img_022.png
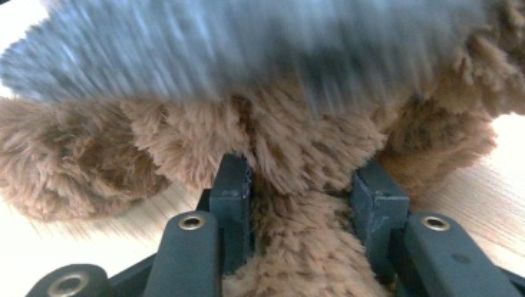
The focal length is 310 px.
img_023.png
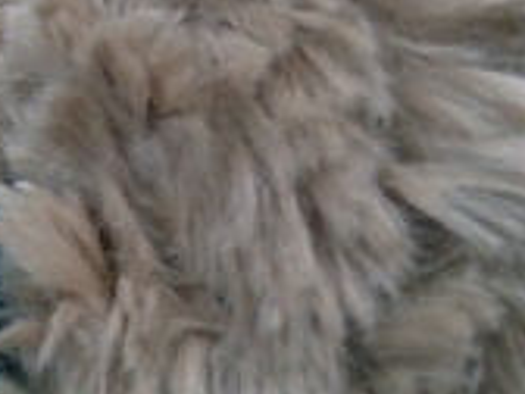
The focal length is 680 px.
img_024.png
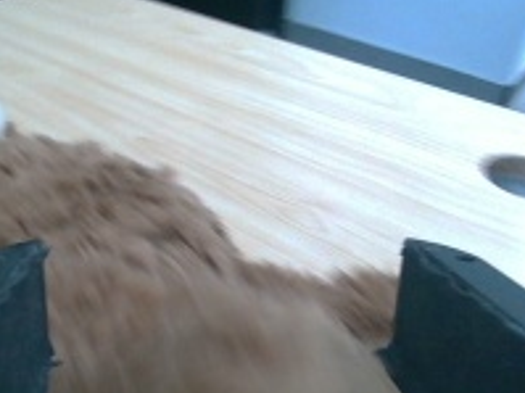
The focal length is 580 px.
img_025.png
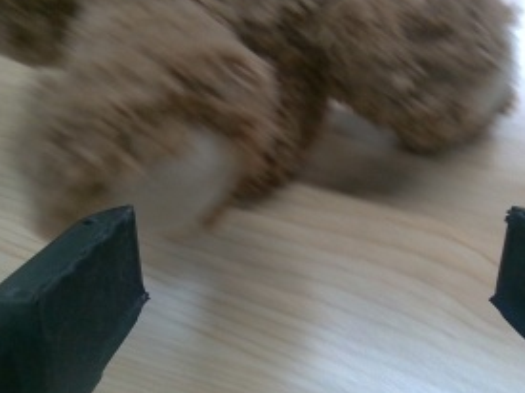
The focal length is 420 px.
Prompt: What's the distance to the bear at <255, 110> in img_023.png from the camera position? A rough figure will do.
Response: 3 inches

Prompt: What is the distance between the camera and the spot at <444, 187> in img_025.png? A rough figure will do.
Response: 8 inches

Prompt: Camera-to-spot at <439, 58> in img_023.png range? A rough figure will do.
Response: 3 inches

